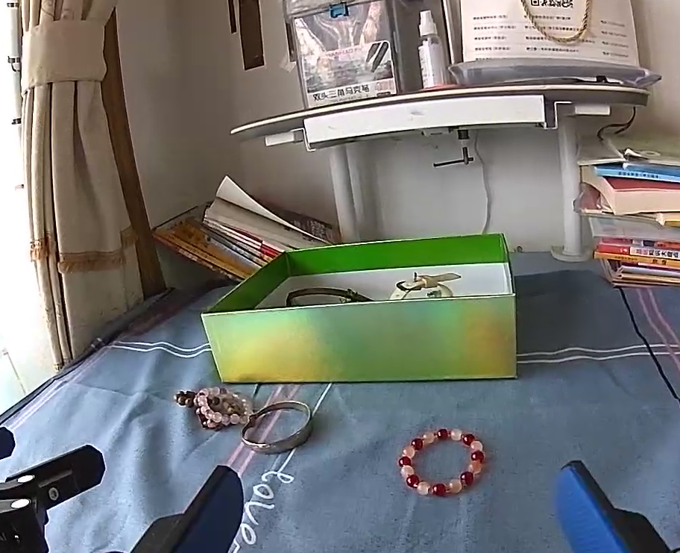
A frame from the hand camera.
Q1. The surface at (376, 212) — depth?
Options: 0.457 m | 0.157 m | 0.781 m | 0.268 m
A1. 0.781 m

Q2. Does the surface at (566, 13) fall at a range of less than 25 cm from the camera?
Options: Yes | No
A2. No

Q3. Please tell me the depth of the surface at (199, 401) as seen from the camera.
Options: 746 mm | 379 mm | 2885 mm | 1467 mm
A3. 379 mm

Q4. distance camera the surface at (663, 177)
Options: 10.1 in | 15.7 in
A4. 15.7 in

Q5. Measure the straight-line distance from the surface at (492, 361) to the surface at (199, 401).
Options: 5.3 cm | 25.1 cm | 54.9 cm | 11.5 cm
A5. 25.1 cm

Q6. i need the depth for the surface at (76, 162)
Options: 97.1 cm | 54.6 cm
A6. 54.6 cm

